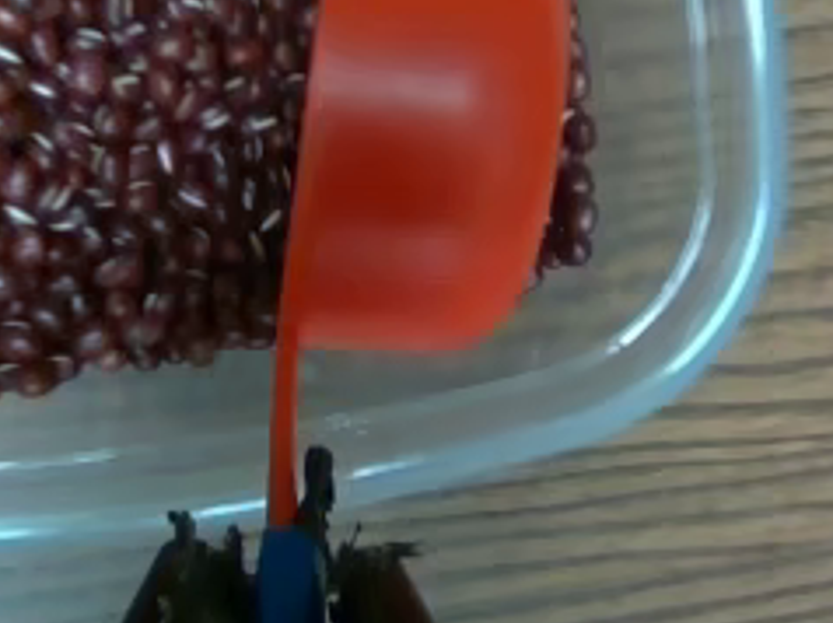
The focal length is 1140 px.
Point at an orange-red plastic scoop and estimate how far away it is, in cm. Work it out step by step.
Location: (439, 50)
Opposite edges: (296, 190), (543, 222)
Apparent size = √((543 - 296)² + (222 - 190)²) = 249 px
Physical size ≈ 3.2 cm
Distance = focal length · physical size / apparent size = 1140 · 3.2 / 249 = 14.7 cm
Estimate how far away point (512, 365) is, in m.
0.235
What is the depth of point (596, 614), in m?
0.242
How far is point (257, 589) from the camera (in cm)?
8.2
